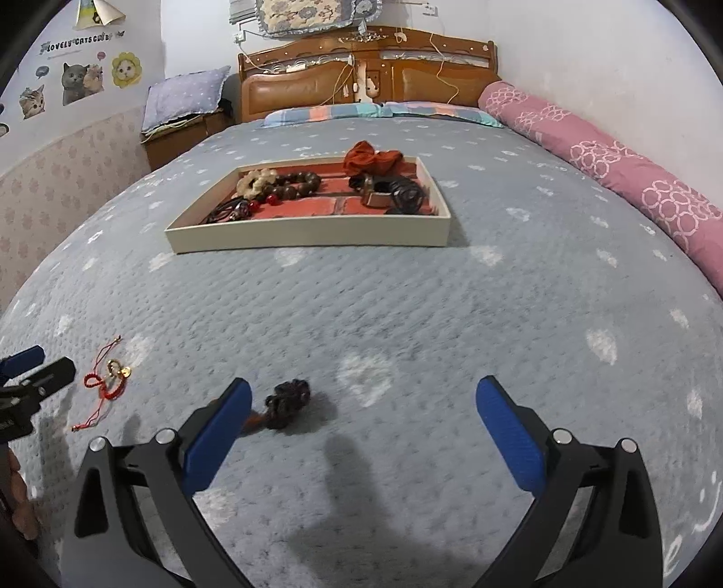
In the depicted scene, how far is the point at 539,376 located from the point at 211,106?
2.012 metres

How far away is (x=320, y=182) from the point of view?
1.280 ft

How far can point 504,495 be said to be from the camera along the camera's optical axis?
0.105 metres

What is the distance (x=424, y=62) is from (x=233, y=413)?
2.047m

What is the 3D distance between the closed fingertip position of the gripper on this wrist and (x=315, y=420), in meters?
0.050

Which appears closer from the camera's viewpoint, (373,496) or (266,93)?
(373,496)

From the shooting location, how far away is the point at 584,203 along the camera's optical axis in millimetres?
387

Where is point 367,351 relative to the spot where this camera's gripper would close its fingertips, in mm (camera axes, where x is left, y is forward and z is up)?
(-2, 57, 0)

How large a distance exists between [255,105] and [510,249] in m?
1.920

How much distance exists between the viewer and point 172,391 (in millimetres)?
158

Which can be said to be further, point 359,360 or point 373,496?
point 359,360

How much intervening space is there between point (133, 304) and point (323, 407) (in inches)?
9.56

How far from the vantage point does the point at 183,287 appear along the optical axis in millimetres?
244

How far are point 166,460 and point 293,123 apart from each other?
4.919 ft

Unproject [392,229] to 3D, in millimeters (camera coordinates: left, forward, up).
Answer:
(-29, 266, 65)

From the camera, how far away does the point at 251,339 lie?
0.637 ft

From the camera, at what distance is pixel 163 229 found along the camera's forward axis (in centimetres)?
35.5

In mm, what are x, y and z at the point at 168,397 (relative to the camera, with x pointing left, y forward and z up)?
(138, 154, -72)

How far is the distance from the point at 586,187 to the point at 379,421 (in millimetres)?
718

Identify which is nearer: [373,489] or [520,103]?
[373,489]

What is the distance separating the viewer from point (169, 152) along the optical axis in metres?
1.391

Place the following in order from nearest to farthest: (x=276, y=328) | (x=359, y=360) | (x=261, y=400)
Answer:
1. (x=261, y=400)
2. (x=359, y=360)
3. (x=276, y=328)

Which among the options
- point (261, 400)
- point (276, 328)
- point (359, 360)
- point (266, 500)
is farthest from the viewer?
point (276, 328)

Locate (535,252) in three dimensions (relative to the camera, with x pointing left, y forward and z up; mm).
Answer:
(-192, 265, 49)

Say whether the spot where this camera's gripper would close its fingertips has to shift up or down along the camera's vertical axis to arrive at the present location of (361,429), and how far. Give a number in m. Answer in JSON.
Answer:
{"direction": "down", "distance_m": 0.038}

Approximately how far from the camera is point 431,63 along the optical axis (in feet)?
4.291

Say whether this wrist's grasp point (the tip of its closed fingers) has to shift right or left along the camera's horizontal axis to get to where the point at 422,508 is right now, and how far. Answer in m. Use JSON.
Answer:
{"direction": "right", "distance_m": 0.029}
